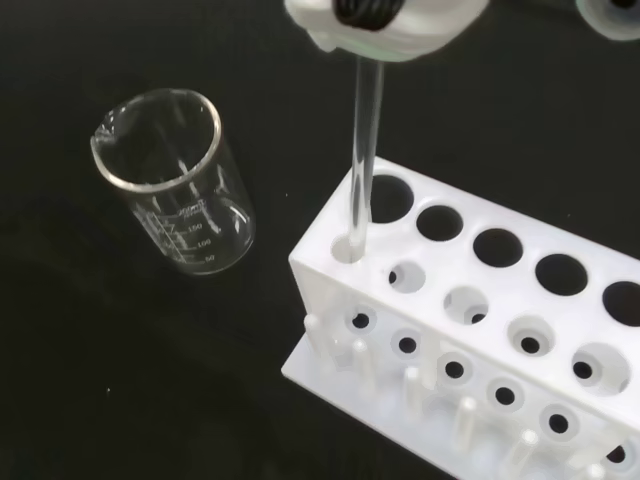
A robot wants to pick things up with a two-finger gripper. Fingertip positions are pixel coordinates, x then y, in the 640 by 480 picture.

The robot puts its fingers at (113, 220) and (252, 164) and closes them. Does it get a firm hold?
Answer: Yes

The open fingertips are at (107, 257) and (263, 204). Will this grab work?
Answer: No

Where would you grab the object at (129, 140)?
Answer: [[101, 206], [246, 135]]

